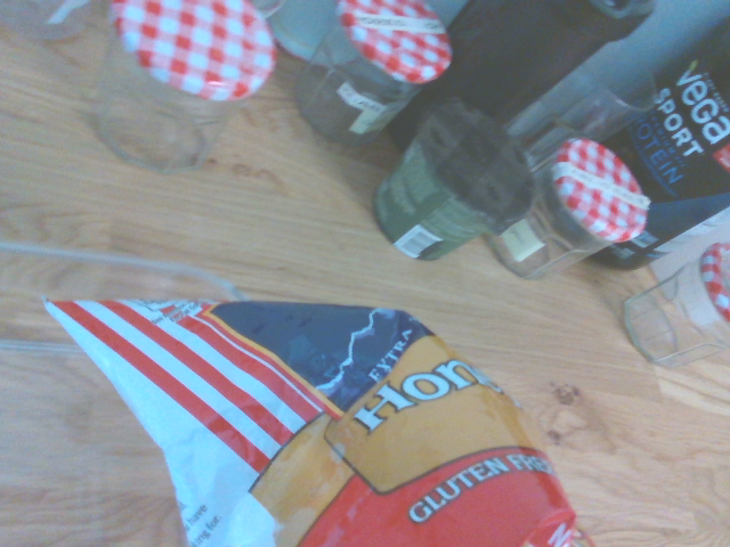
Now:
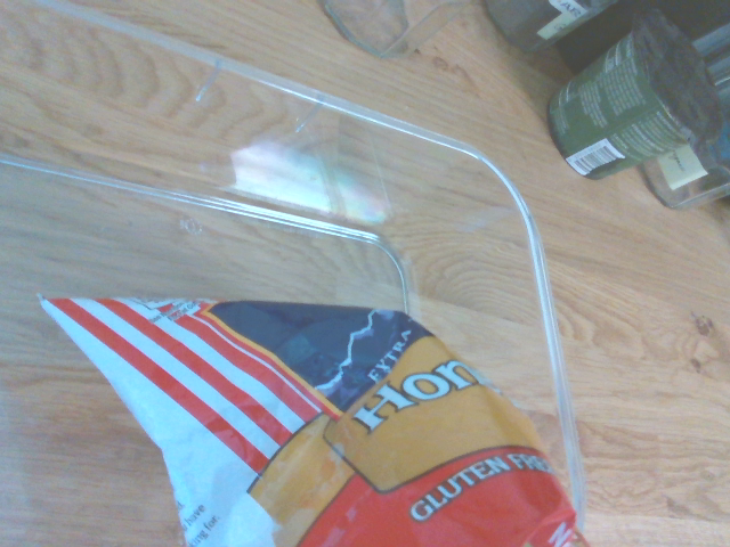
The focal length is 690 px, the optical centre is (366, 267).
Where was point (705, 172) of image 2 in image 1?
[542, 244]
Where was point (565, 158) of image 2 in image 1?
[392, 244]
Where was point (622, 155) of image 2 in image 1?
[439, 238]
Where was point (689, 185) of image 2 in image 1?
[533, 256]
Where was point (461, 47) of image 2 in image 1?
[269, 151]
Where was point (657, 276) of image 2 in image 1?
[506, 350]
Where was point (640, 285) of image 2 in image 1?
[483, 362]
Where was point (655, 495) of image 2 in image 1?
out of view
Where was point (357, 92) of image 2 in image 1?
[135, 210]
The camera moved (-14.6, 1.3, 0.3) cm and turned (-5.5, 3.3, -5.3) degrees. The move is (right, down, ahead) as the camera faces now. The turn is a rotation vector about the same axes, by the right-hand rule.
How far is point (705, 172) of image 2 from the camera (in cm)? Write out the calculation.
Match in image 1: (542, 244)
Lens distortion: small
Corrected for the turn = (542, 244) rotated by (5.5, -3.3, 5.3) degrees = (506, 193)
Parallax in x = 506 - 705 = -199 px
Pixels from centre = 506 - 366 = 140 px
Depth = (focal length · move right - pixels from centre · move ahead) / parallax = (690 · (-14.6) - 140 · 0.3) / (-199) = (-10074 - 42) / (-199) = -10116 / (-199) = 50.8 cm
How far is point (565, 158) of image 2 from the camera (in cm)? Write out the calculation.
Match in image 1: (392, 244)
Lens distortion: small
Corrected for the turn = (392, 244) rotated by (5.5, -3.3, 5.3) degrees = (357, 178)
Parallax in x = 357 - 565 = -208 px
Pixels from centre = 357 - 366 = -9 px
Depth = (focal length · move right - pixels from centre · move ahead) / parallax = (690 · (-14.6) - (-9) · 0.3) / (-208) = (-10074 - (-2.7)) / (-208) = -10071.3 / (-208) = 48.4 cm
